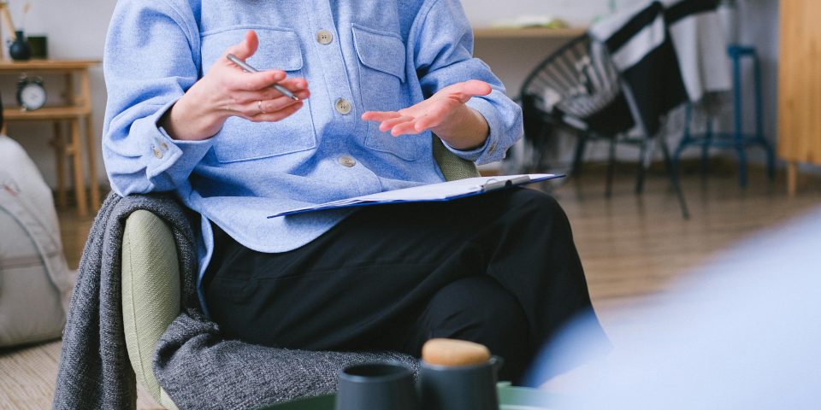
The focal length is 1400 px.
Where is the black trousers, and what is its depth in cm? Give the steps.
Pixel: (409, 281)
Opposite edges: (207, 298), (580, 267)
Apparent size = √((580 − 207)² + (298 − 267)²) = 374 px
Real size ≈ 50.1 cm
Distance = focal length × real size / apparent size = 1400 × 50.1 / 374 = 187.5 cm
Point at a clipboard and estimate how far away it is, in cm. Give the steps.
Pixel: (429, 191)
Opposite edges: (268, 217), (563, 176)
Apparent size = √((563 − 268)² + (217 − 176)²) = 298 px
Real size ≈ 39.0 cm
Distance = focal length × real size / apparent size = 1400 × 39.0 / 298 = 183.2 cm
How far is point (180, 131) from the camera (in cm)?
191.2
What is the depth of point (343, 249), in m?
1.895
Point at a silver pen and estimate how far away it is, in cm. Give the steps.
Pixel: (256, 70)
Opposite edges: (227, 55), (298, 100)
Apparent size = √((298 − 227)² + (100 − 55)²) = 84 px
Real size ≈ 10.5 cm
Distance = focal length × real size / apparent size = 1400 × 10.5 / 84 = 175.0 cm
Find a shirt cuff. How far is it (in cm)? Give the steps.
Pixel: (173, 151)
Opposite edges: (150, 121), (191, 172)
Apparent size = √((191 − 150)² + (172 − 121)²) = 65 px
Real size ≈ 8.9 cm
Distance = focal length × real size / apparent size = 1400 × 8.9 / 65 = 191.7 cm
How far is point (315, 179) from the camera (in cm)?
202.4
